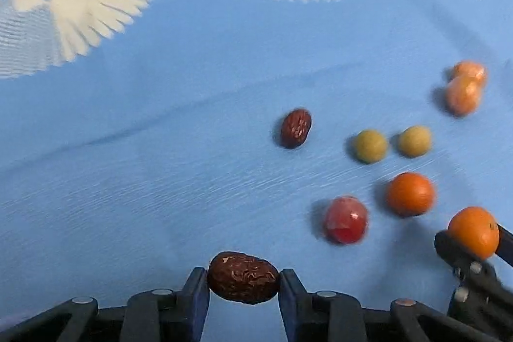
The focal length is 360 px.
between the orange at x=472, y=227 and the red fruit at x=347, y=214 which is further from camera The red fruit, by depth.
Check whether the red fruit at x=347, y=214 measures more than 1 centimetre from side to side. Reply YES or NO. YES
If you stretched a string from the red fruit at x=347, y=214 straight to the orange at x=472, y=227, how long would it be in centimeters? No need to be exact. Estimated: 8 centimetres.
